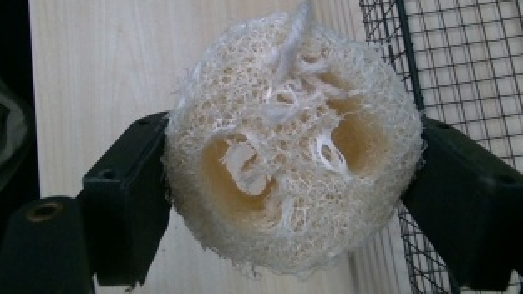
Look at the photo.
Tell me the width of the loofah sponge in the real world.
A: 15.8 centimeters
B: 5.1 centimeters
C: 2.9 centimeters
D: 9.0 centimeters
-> B
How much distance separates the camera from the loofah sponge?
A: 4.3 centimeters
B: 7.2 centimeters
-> B
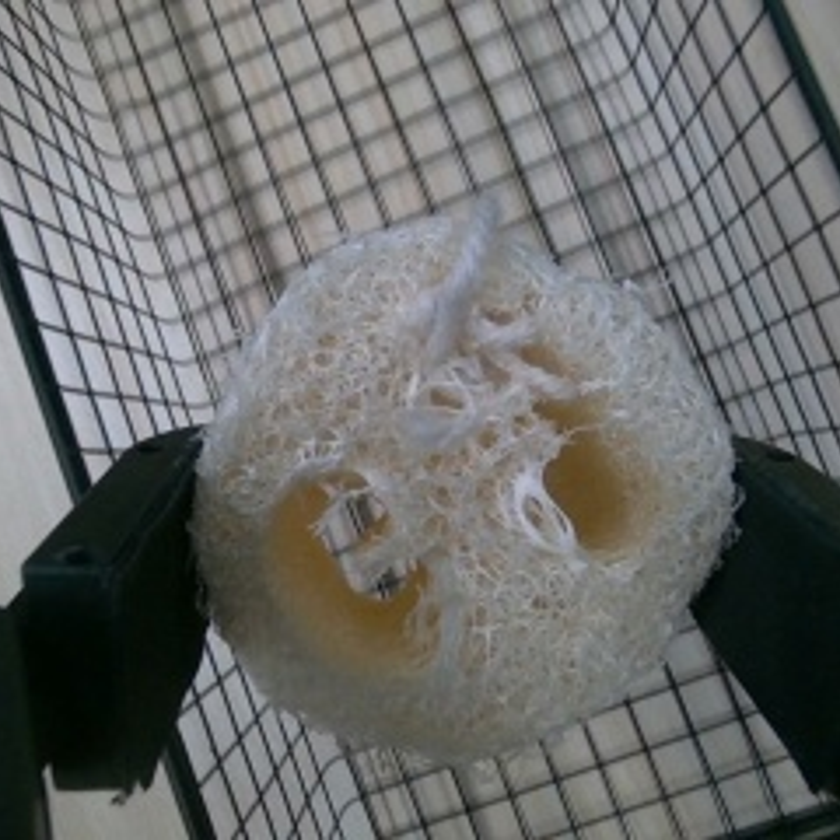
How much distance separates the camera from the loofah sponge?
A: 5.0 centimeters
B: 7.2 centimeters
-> B
